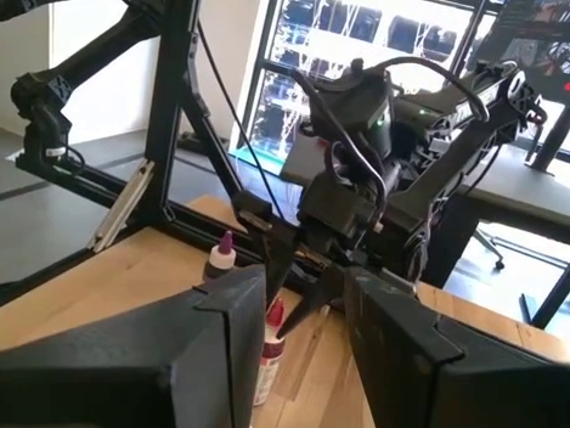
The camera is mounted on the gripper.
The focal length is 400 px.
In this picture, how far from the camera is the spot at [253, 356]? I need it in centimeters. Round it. Depth: 8 centimeters.
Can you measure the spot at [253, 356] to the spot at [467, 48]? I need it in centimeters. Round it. I'd say 351 centimeters.
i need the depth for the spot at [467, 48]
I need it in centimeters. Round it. That's 303 centimeters.
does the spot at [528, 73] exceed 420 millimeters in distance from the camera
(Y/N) Y
